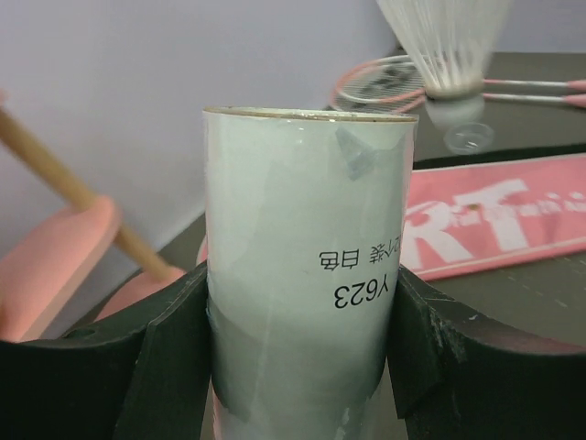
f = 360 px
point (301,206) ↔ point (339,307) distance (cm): 2.9
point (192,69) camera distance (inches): 25.4
